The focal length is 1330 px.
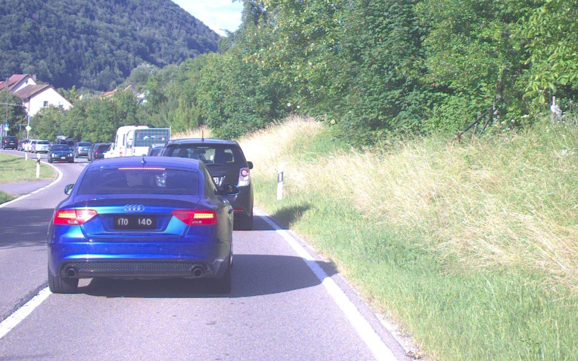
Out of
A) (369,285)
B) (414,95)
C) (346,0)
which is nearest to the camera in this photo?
(369,285)

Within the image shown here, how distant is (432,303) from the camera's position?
459 inches

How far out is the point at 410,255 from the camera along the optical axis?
16.6 metres

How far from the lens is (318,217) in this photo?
24133 millimetres

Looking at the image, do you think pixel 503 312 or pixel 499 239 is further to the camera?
pixel 499 239

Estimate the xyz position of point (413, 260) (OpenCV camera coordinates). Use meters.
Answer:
(1.53, 0.98, 16.20)

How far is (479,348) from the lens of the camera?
9354 mm

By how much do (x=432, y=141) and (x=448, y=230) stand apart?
18177 millimetres

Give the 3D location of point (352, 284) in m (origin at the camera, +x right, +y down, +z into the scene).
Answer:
(0.71, 1.16, 14.76)

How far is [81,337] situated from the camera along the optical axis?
10465mm

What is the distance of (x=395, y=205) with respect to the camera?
2348cm

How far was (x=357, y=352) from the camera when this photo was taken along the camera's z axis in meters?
9.86

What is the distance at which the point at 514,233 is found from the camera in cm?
1477

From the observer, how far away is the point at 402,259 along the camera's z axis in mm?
16308

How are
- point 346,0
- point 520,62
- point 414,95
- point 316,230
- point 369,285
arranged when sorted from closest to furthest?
1. point 369,285
2. point 316,230
3. point 520,62
4. point 414,95
5. point 346,0

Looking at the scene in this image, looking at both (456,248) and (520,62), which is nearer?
(456,248)

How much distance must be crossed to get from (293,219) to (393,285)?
13.3 m

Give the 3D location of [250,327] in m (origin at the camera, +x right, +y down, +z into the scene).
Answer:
(-0.33, 1.23, 11.18)

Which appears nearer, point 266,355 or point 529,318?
point 266,355

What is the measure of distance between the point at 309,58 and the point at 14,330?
40339mm

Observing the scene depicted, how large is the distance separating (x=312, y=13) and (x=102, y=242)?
35293 millimetres

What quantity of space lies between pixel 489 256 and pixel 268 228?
29.1 ft

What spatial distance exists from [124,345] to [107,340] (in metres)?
0.24
